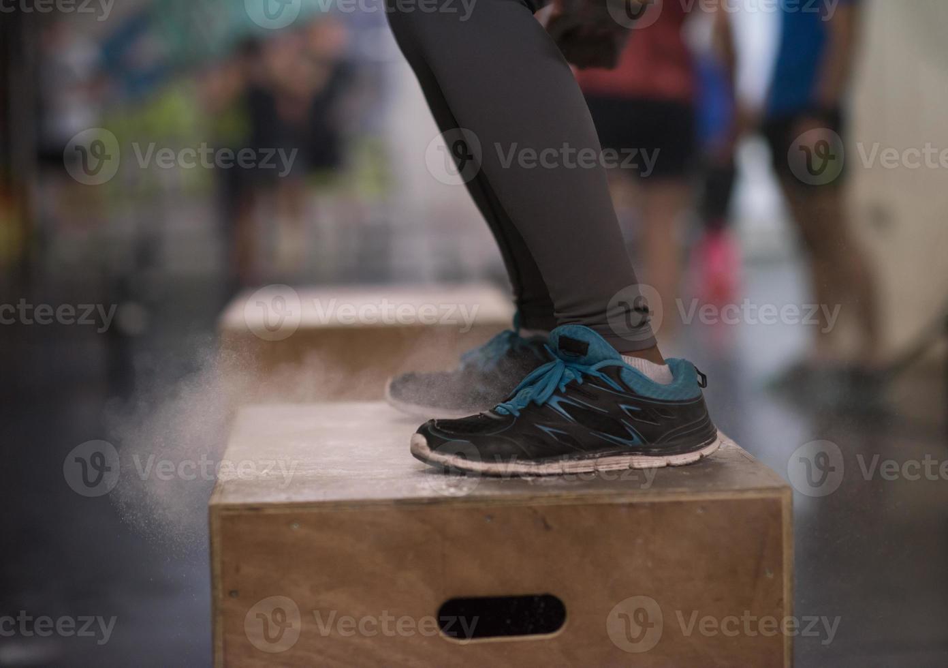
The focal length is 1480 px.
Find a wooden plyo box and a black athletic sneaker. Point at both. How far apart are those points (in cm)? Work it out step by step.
Wooden plyo box: pixel (349, 338), depth: about 212.6 cm
Black athletic sneaker: pixel (579, 418), depth: about 136.3 cm
Difference in the image plane: about 28.6 cm
Depth difference = 212.6 - 136.3 = 76.3 cm
Total distance = sqrt(difference in the image plane^2 + depth difference^2) = sqrt(28.6^2 + 76.3^2) = 81.5 cm
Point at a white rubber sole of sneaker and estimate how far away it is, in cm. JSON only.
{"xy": [559, 465], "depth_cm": 135.3}
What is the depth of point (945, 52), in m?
2.77
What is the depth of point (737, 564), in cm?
130.1
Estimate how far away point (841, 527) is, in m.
1.84
